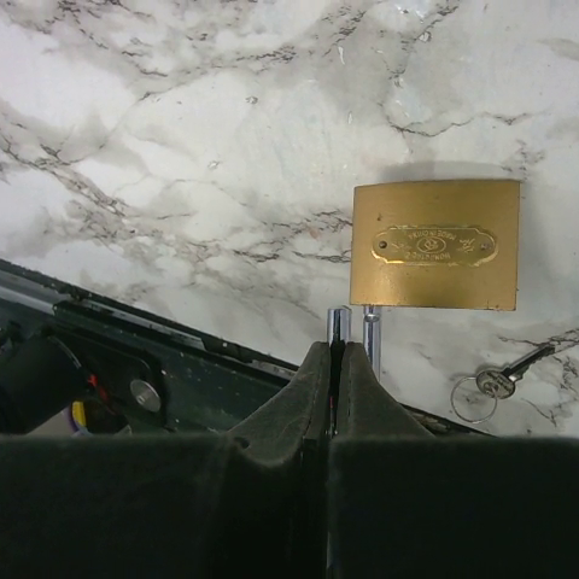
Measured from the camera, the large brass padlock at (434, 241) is 182 mm away.
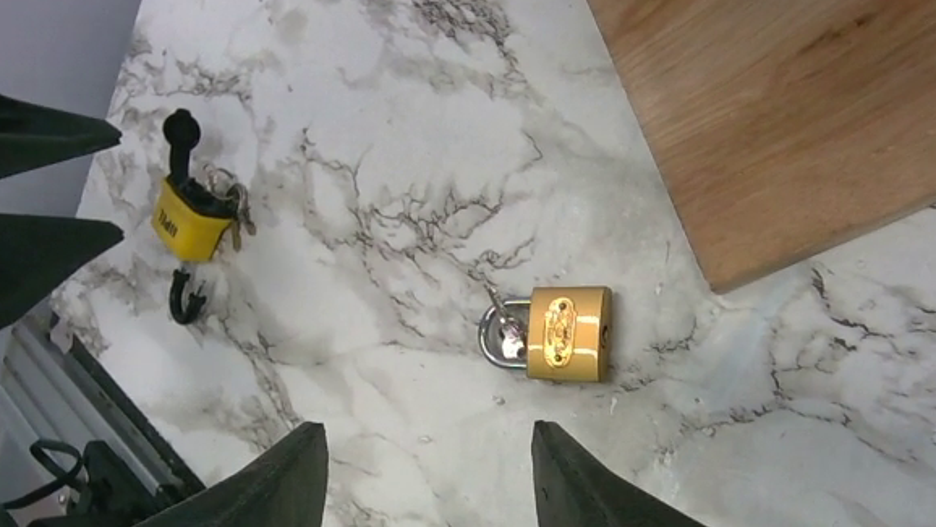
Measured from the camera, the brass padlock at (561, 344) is 242 mm away.
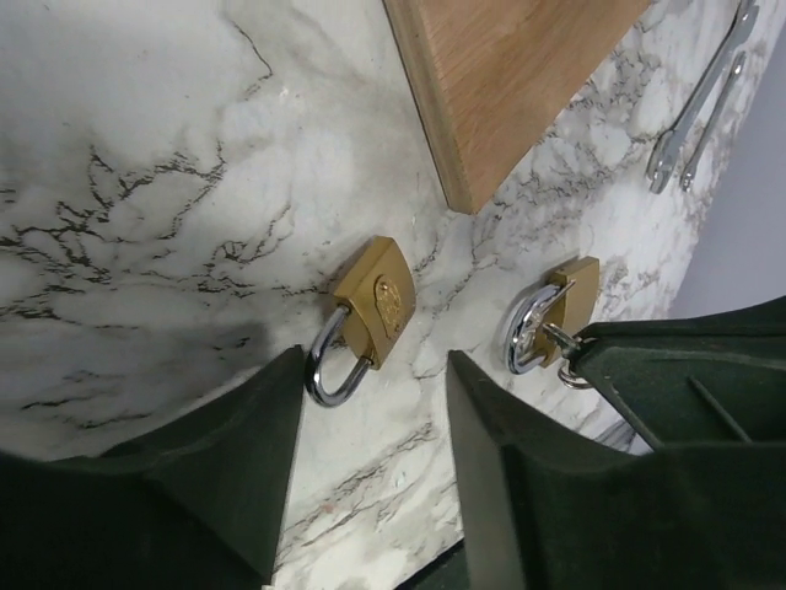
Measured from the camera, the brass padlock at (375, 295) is 161 mm away.
